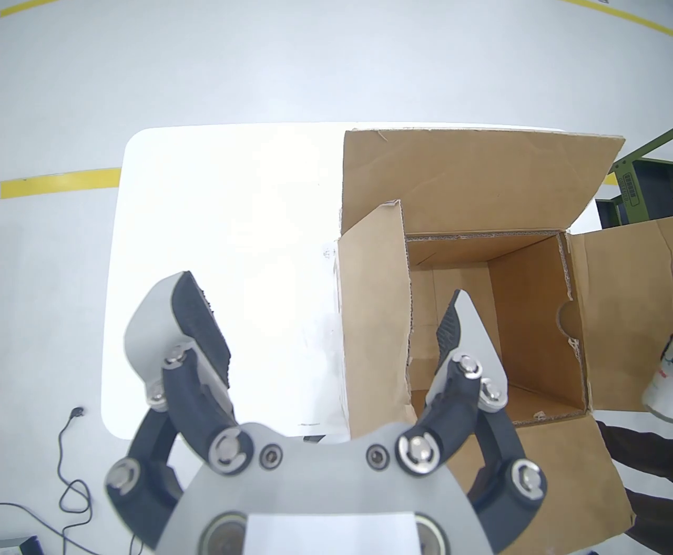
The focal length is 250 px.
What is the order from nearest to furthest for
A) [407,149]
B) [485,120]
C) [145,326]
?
[145,326] < [407,149] < [485,120]

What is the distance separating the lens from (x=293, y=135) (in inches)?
20.11

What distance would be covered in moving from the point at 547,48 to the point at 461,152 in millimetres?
2169

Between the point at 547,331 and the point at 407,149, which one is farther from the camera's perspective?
the point at 547,331

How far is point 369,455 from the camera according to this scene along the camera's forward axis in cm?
5.9

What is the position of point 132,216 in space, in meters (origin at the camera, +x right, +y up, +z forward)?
(-0.377, 0.124, 0.472)

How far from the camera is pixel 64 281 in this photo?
105.0 cm

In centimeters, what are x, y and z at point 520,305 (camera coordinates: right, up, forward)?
(31.6, -4.1, 39.8)

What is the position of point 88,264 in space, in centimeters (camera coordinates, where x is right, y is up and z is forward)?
(-107.3, 6.9, 107.5)

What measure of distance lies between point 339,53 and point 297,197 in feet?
4.34

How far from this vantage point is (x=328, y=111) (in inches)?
47.66

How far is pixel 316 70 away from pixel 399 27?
1.962 feet

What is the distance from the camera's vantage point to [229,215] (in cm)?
47.8

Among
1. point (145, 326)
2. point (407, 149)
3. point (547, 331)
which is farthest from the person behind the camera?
point (547, 331)

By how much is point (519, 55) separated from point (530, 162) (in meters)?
1.89

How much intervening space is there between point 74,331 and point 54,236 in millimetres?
476

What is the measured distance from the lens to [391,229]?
0.650ft

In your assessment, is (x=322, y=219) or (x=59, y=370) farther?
(x=59, y=370)

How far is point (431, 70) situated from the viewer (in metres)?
1.29

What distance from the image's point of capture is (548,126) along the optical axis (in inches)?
49.61

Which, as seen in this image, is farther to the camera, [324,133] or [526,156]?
[324,133]

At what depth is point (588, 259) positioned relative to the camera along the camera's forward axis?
30.3 centimetres

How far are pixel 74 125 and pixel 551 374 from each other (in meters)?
2.03
